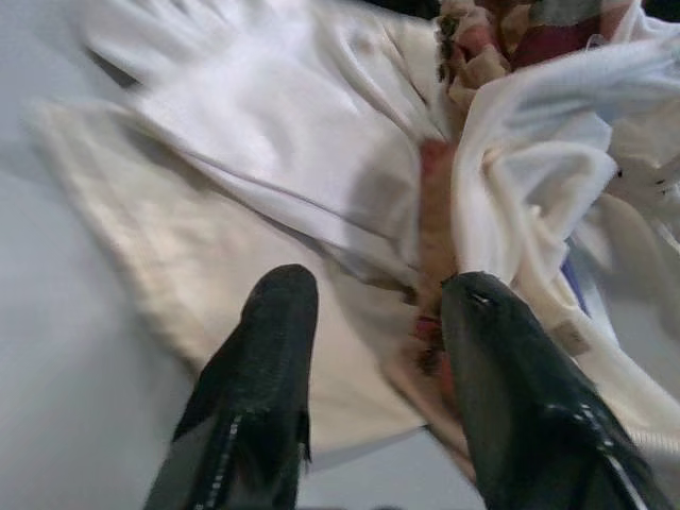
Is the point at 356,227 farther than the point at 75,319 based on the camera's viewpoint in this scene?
Yes

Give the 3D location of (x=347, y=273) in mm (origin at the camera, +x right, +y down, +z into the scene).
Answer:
(2, 8, 202)

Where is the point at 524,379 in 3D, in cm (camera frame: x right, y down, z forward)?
(2.7, 1.8, 6.3)

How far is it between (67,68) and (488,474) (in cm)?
28.5

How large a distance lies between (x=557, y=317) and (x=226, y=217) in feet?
0.475

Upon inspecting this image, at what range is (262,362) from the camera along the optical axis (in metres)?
0.065

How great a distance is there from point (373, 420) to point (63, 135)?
0.615 ft

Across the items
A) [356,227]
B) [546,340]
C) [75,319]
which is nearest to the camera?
[546,340]

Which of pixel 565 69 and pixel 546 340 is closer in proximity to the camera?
pixel 546 340

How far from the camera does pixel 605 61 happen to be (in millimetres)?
181

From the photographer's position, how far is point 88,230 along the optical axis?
0.174m

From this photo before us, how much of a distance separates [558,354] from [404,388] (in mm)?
117

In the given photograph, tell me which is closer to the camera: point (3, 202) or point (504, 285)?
point (504, 285)

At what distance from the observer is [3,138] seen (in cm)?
18.9

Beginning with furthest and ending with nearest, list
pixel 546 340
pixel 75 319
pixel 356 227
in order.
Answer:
1. pixel 356 227
2. pixel 75 319
3. pixel 546 340

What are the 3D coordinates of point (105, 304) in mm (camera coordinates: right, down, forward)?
(-89, 18, 160)

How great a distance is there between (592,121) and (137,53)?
246 mm

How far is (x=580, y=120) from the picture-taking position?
0.194 meters

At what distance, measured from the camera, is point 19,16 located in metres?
0.254

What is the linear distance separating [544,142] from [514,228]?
0.043m

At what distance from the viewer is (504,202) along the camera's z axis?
176mm

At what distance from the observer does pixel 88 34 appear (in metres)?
0.251

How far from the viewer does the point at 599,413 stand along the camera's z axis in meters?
0.059
